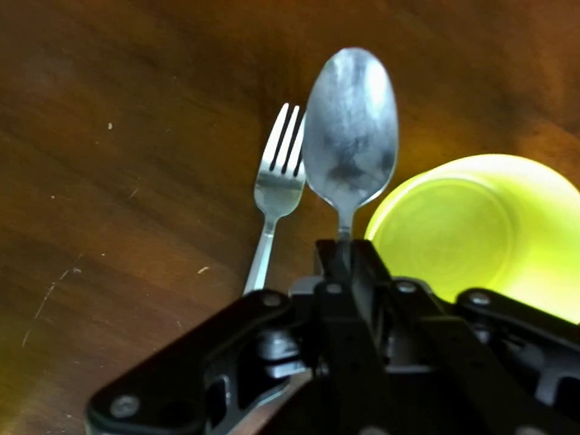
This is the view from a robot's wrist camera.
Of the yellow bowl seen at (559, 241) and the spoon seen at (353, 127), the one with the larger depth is the yellow bowl.
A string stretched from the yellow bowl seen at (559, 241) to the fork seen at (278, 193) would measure 15.7 cm.
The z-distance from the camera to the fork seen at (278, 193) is 25.7 cm.
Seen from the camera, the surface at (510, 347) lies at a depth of 11.5 cm.
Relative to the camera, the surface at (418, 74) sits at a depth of 24.9 cm.
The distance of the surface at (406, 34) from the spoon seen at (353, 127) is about 11.6 cm.
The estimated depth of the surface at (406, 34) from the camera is 24.4 cm.
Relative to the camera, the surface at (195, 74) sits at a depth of 24.1 cm.
